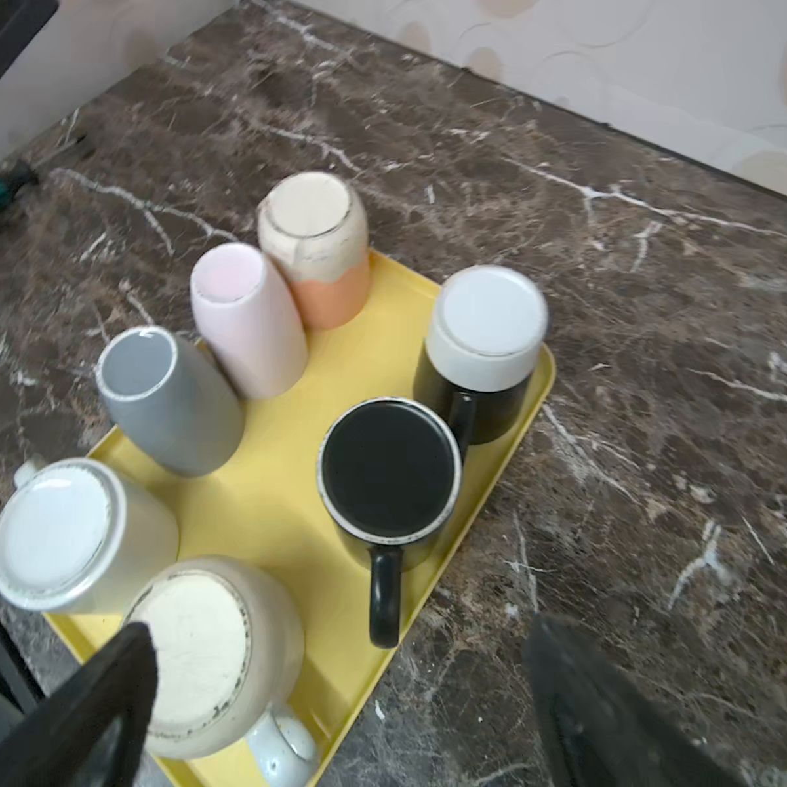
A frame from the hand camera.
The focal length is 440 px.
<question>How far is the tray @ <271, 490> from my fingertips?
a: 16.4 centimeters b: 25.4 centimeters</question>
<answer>b</answer>
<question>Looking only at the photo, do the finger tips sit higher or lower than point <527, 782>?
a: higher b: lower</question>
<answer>a</answer>
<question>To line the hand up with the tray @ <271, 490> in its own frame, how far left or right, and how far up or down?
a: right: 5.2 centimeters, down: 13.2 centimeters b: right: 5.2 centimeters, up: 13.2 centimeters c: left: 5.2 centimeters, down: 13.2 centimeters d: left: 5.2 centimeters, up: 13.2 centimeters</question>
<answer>c</answer>
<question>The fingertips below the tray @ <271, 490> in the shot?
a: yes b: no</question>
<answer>a</answer>
